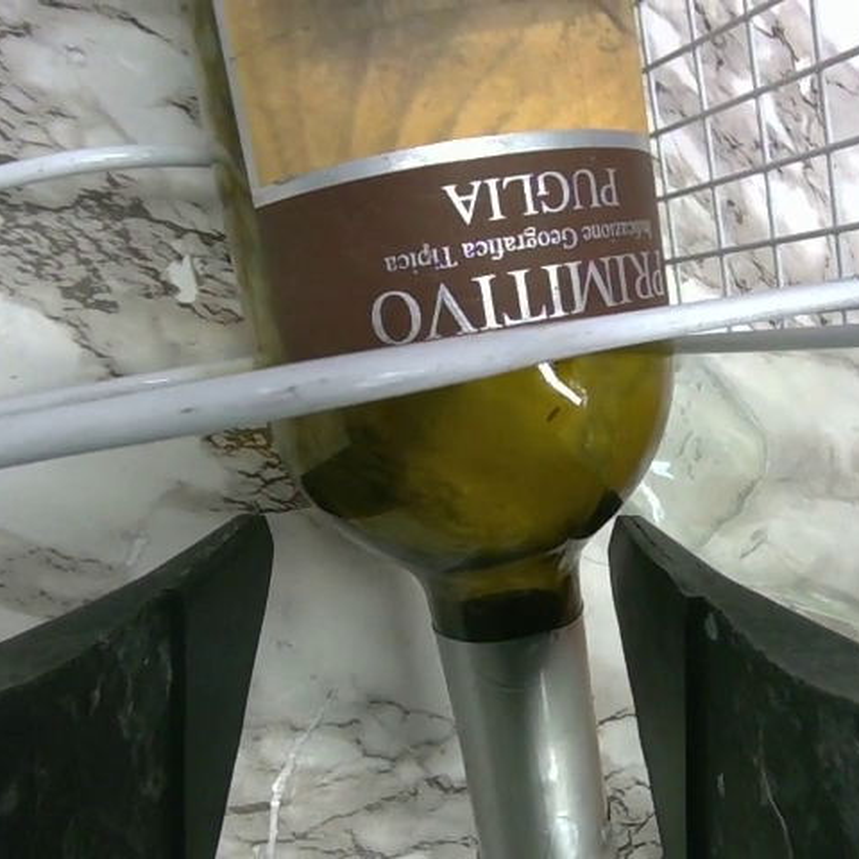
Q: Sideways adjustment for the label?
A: Right 0.7 centimeters.
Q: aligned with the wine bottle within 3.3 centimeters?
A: No.
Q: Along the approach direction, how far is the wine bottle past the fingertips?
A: 1.0 centimeters.
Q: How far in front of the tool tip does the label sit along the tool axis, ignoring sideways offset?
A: 0.7 centimeters.
